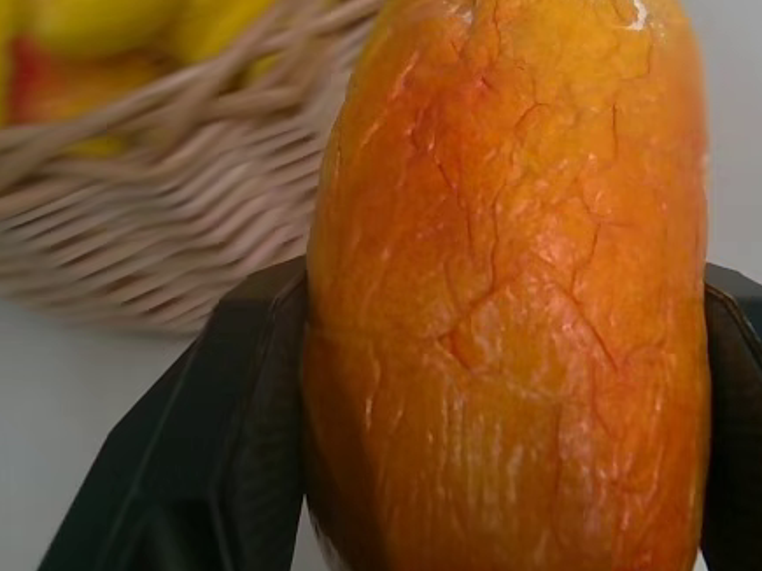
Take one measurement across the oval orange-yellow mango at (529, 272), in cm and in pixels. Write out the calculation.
True size ≈ 4.3 cm
Edges: (309, 272), (701, 272)
Apparent size = 701 - 309 = 392 px
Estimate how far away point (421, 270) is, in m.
0.068
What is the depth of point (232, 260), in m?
0.172
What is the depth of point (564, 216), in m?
0.068
